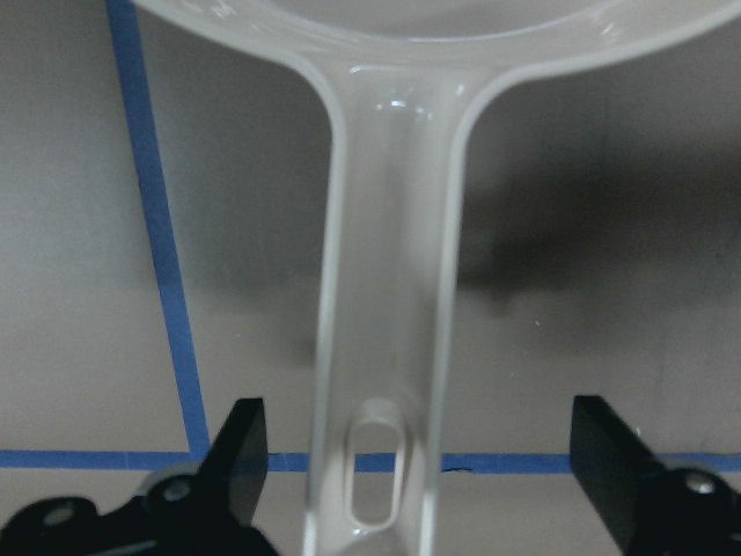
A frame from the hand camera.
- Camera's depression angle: 71°
